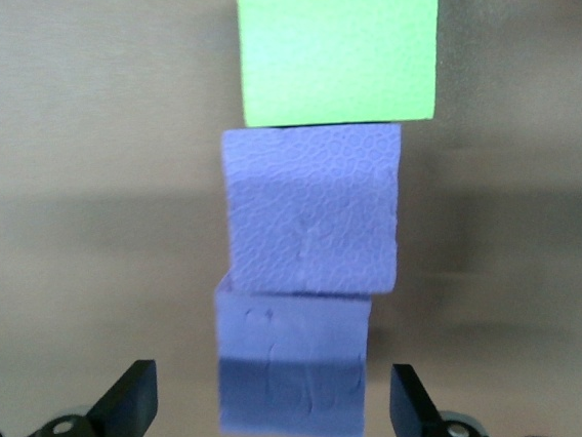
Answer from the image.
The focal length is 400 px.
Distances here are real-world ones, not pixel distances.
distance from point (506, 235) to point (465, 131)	5.5 centimeters.
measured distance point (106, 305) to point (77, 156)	8.1 centimeters.
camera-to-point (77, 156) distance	20.2 centimeters.
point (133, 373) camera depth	13.6 centimeters.
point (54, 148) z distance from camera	20.2 centimeters.
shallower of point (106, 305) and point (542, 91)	Point (542, 91).
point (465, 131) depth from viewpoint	18.2 centimeters.
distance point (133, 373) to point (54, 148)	12.8 centimeters.
